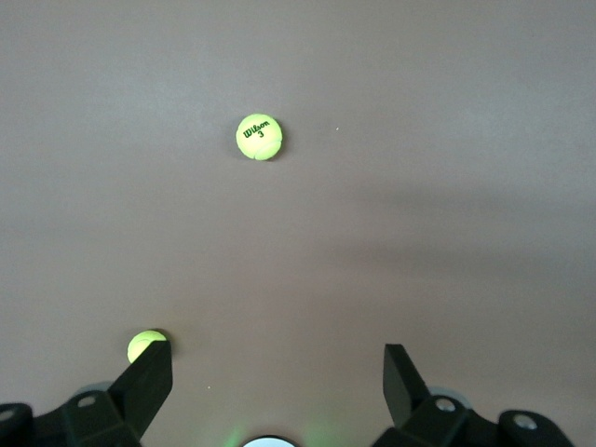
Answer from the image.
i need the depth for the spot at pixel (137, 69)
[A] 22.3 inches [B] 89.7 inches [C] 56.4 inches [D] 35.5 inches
A

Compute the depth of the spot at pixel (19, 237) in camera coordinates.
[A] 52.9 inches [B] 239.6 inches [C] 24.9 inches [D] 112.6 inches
C

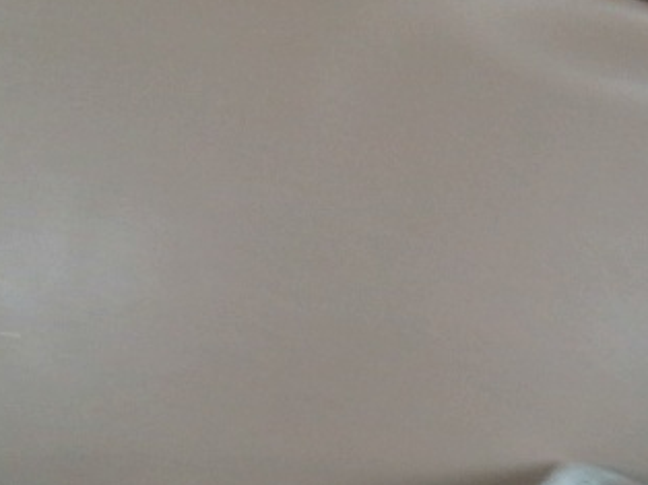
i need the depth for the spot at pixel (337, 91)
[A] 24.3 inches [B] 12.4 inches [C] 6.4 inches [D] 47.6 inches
A

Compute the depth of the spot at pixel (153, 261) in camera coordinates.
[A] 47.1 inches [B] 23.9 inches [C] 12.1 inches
B

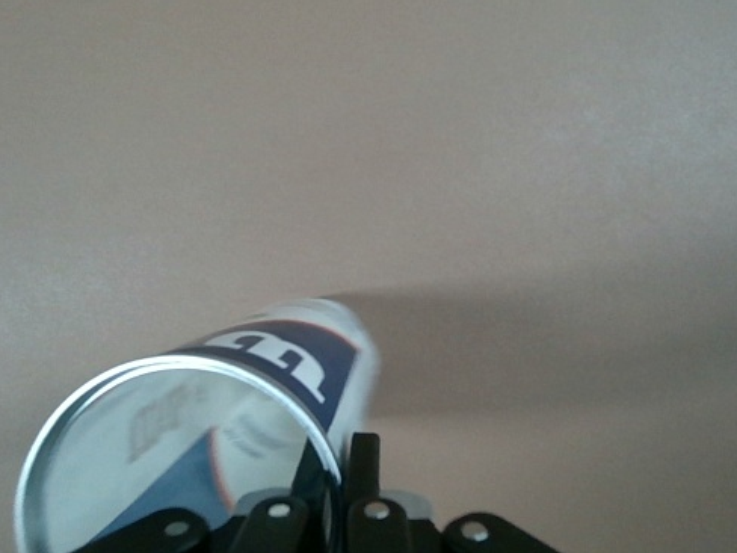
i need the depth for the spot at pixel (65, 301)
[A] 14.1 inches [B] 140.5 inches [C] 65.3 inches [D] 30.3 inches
A

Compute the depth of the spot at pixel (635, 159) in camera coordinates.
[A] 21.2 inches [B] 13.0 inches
B

